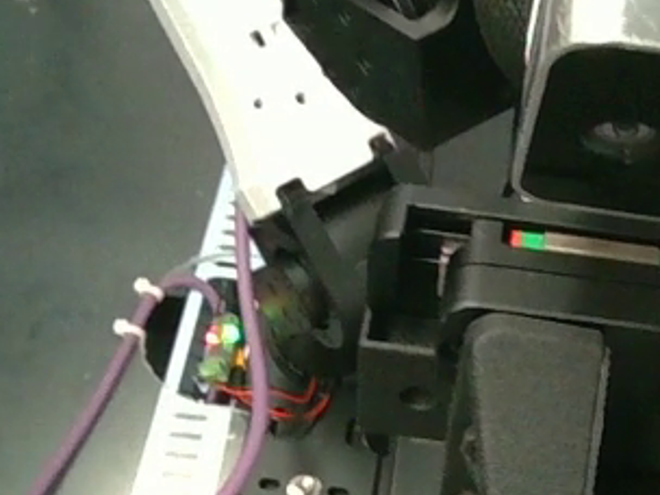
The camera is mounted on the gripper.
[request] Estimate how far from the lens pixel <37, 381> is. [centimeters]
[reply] 52.0 centimeters.
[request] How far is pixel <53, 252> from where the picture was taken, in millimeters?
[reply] 566 millimeters.
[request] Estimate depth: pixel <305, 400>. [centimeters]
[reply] 49.6 centimeters.
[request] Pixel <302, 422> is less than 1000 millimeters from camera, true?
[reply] Yes.
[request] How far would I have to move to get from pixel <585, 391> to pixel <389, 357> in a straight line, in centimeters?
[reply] 4.0 centimeters.
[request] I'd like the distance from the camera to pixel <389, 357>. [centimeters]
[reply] 16.2 centimeters.
